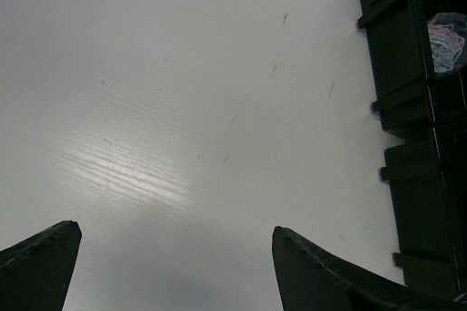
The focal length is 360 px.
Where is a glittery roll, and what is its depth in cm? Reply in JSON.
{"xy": [451, 41], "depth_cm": 33.7}
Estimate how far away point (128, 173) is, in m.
0.34
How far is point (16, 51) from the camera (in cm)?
33.9
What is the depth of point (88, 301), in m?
0.34
